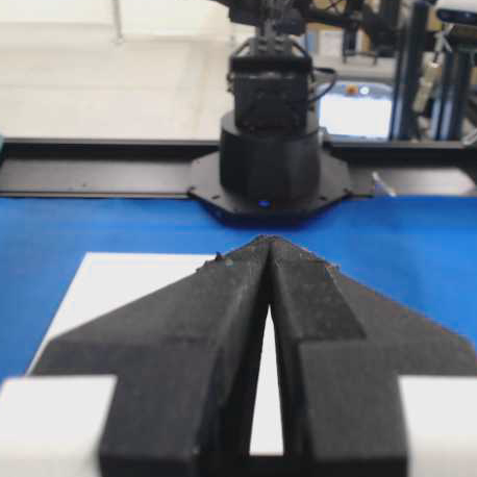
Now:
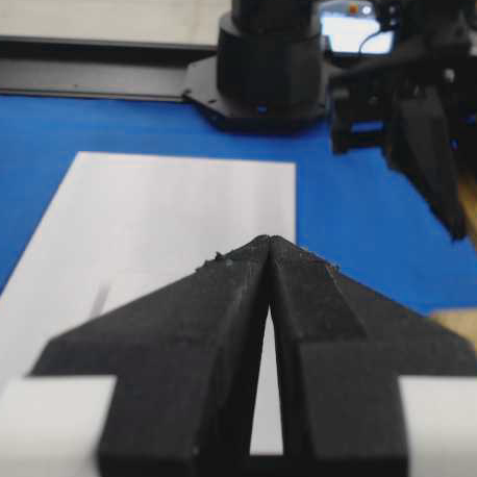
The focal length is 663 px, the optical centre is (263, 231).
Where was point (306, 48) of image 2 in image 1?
[305, 143]
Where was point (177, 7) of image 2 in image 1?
[180, 91]
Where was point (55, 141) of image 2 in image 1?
[65, 242]
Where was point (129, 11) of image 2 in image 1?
[134, 97]
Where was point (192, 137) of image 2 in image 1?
[197, 234]
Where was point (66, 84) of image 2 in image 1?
[74, 184]
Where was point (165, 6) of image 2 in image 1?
[168, 91]
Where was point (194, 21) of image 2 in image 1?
[197, 104]
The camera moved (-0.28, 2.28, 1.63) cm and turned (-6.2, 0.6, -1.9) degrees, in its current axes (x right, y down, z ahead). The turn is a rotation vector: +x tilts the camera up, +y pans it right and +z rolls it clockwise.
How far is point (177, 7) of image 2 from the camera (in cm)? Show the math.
Match in image 1: (180, 91)
Lens distortion: small
Without the rotation = (180, 91) rotated by (6.2, -0.6, 1.9) degrees = (176, 11)
Parallax in y = 11 - 7 = 4 px, too small to triangulate
Estimated depth: about 384.3 cm
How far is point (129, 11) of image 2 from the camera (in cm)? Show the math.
Match in image 1: (134, 97)
Lens distortion: small
Without the rotation = (134, 97) rotated by (6.2, -0.6, 1.9) degrees = (129, 15)
Parallax in y = 15 - 11 = 4 px, too small to triangulate
Estimated depth: about 373.3 cm
